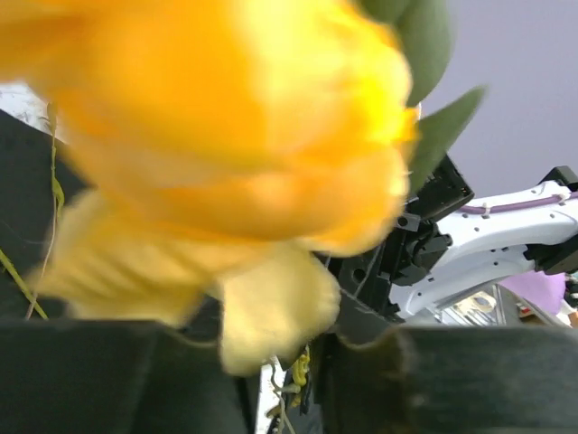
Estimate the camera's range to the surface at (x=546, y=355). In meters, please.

Roughly 0.033 m.

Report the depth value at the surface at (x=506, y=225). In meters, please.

It's 0.376 m away.

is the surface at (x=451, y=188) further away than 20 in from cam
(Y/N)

N

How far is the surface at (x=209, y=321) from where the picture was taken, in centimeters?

Maybe 8.1 cm.

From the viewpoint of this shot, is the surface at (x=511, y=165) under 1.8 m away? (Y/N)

Y

